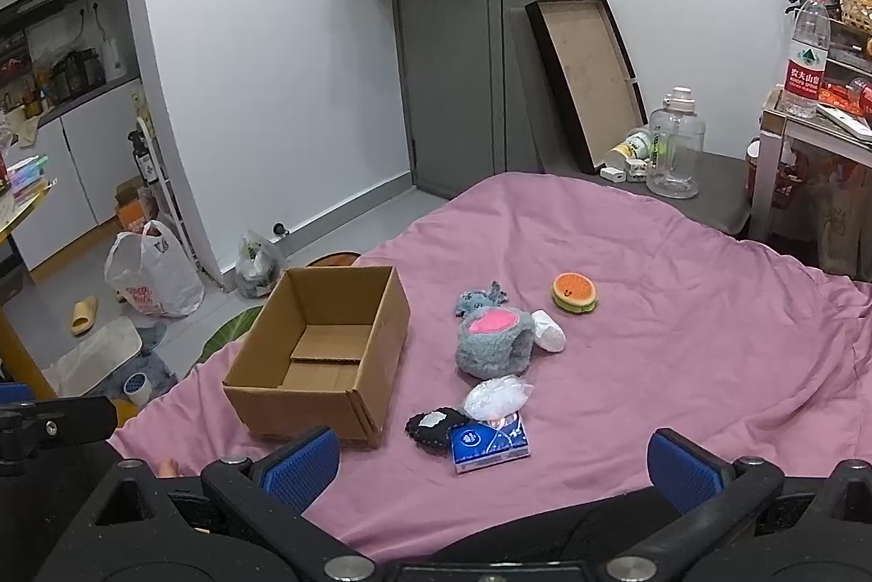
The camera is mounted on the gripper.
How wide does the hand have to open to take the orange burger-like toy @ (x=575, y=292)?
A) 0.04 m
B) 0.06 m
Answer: B) 0.06 m
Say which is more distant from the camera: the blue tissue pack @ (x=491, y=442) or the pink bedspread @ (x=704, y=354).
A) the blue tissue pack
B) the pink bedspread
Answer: B) the pink bedspread
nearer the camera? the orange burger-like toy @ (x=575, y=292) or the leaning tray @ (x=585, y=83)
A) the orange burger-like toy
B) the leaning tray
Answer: A) the orange burger-like toy
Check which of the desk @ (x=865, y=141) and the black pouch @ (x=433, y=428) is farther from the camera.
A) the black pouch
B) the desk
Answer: B) the desk
